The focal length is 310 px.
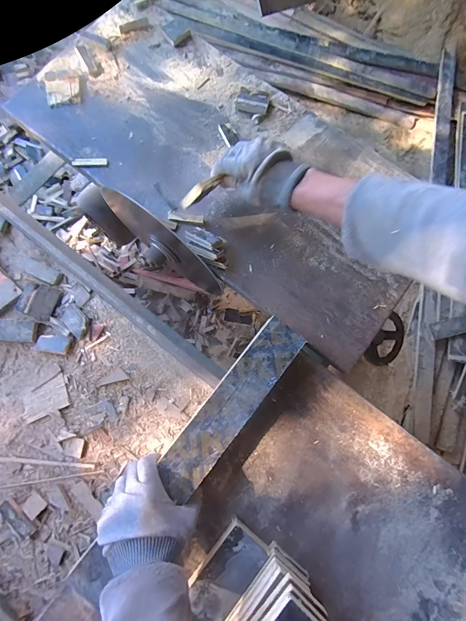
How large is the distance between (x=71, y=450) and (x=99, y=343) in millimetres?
188

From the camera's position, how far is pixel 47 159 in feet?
2.289

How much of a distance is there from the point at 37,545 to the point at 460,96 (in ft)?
7.490

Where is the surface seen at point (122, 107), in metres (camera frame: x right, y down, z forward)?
(-0.215, -0.394, 0.601)

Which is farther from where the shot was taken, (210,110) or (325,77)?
(325,77)

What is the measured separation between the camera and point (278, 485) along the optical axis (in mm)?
473

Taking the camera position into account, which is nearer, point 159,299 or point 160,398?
point 160,398

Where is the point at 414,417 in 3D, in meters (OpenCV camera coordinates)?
(0.688, 0.407, 1.175)

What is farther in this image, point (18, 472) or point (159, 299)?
point (159, 299)

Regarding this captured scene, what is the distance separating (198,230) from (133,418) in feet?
1.153

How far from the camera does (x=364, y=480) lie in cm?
47.8

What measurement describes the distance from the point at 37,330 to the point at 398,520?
69.0cm

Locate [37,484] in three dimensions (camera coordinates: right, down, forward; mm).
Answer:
(-333, 297, 527)

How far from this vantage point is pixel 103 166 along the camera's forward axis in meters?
0.573

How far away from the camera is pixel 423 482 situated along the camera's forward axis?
1.575 feet

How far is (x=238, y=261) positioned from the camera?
542mm

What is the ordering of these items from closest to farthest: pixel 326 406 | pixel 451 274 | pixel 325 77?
pixel 451 274
pixel 326 406
pixel 325 77

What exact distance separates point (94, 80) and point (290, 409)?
71.9 centimetres

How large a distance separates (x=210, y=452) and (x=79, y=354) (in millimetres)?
309

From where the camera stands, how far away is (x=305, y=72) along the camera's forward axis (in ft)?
4.723

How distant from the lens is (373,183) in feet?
1.153

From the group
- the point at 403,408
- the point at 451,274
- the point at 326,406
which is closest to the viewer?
the point at 451,274

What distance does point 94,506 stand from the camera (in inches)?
20.57
